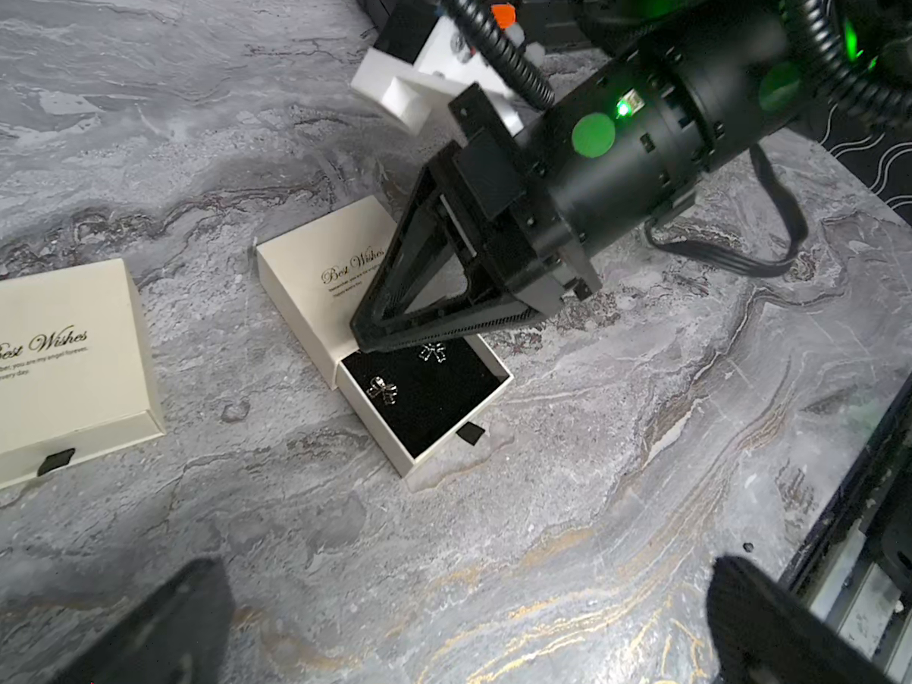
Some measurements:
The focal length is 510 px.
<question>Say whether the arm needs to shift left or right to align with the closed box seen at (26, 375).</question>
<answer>Left</answer>
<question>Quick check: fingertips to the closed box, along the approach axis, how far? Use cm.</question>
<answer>11.9 cm</answer>
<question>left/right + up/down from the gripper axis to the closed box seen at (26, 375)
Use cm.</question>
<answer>Left 19.2 cm / down 3.8 cm</answer>
